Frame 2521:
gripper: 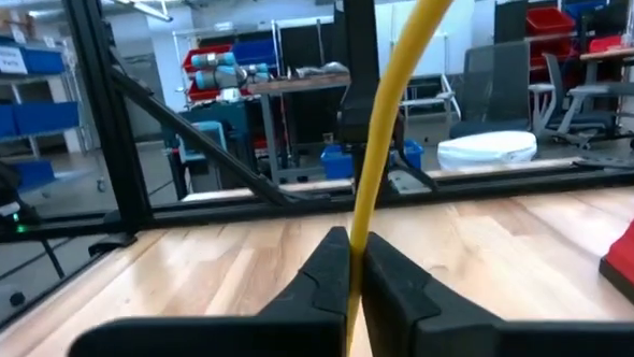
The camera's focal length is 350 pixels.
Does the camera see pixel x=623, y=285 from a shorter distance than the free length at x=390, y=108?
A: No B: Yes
A: No
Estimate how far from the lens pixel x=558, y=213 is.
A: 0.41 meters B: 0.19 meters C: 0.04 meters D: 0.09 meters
A: 0.41 meters
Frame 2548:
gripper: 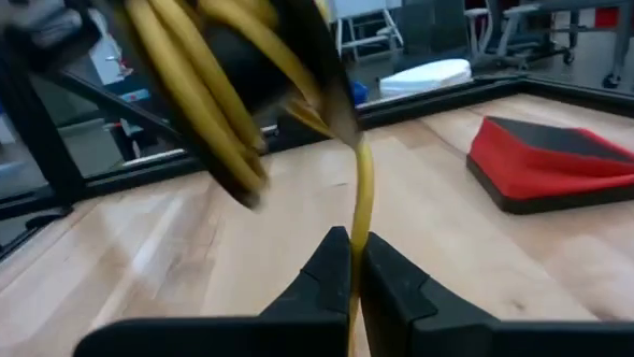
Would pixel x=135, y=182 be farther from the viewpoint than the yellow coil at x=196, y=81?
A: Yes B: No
A: Yes
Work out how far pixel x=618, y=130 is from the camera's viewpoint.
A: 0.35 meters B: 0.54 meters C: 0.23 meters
A: 0.35 meters
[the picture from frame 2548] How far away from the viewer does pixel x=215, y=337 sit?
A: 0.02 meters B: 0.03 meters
B: 0.03 meters
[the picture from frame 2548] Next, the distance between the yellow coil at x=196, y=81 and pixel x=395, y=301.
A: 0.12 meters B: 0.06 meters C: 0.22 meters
B: 0.06 meters
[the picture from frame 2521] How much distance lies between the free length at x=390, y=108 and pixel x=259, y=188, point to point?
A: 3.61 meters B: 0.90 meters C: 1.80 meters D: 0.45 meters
D: 0.45 meters
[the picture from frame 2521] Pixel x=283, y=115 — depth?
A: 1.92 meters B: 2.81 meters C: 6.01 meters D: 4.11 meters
B: 2.81 meters
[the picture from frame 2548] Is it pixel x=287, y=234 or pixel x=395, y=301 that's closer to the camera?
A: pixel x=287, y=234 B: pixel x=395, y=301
B: pixel x=395, y=301
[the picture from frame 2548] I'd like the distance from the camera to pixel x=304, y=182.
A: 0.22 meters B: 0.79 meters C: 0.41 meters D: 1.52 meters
C: 0.41 meters
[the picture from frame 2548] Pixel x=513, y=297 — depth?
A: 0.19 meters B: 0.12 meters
A: 0.19 meters
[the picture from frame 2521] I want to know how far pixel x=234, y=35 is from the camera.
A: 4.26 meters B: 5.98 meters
A: 4.26 meters
